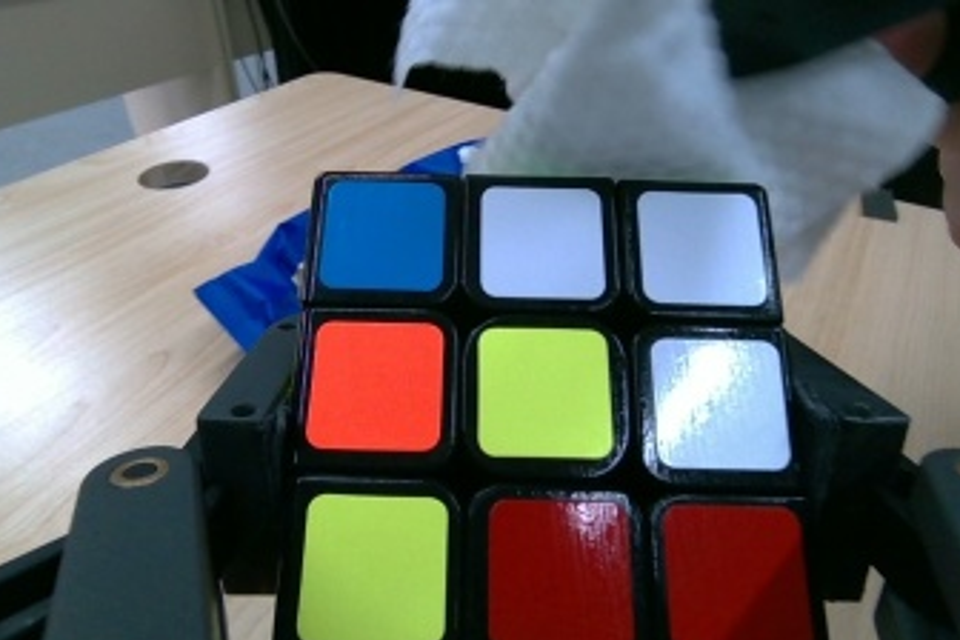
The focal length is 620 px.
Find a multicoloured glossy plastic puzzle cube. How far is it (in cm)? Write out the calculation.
Location: (550, 527)
Edges: (296, 418), (792, 433)
Apparent size = √((792 - 296)² + (433 - 418)²) = 496 px
Physical size ≈ 6.1 cm
Depth = focal length × physical size / apparent size = 620 × 6.1 / 496 = 7.6 cm
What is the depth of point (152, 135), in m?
0.502
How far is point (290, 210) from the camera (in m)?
0.407
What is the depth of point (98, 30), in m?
1.468
